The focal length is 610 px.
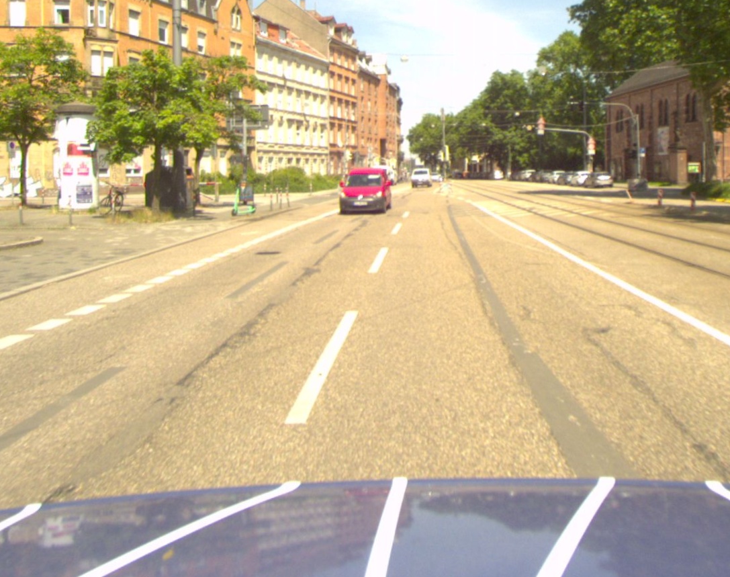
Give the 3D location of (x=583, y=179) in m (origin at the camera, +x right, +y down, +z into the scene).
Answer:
(21.46, -10.59, 57.30)

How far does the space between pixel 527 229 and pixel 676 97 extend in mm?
44679

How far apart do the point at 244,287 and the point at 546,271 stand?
4.82 meters

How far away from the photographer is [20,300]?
30.5ft

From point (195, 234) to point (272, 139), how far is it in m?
45.6

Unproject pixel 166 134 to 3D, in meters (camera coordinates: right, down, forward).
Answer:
(-6.26, -4.96, 19.28)

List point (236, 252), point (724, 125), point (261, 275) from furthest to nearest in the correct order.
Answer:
point (724, 125), point (236, 252), point (261, 275)

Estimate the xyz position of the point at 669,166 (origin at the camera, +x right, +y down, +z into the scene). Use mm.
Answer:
(28307, -11211, 53826)

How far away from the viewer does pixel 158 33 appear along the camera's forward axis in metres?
45.4

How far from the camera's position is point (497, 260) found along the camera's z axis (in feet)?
36.6

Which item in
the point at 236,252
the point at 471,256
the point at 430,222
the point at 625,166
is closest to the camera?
the point at 471,256

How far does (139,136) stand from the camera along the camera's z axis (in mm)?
19513

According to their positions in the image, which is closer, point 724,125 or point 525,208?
point 525,208

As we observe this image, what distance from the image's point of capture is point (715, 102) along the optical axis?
38477mm

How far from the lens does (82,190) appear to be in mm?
22845

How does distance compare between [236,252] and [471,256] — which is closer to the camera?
[471,256]

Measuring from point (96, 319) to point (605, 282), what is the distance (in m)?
6.84

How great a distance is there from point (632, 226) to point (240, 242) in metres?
10.8

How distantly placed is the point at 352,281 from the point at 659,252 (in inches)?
249

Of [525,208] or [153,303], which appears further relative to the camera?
[525,208]

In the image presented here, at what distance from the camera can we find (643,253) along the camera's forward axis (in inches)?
458

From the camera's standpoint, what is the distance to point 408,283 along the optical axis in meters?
9.15

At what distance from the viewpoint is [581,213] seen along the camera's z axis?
70.7 feet
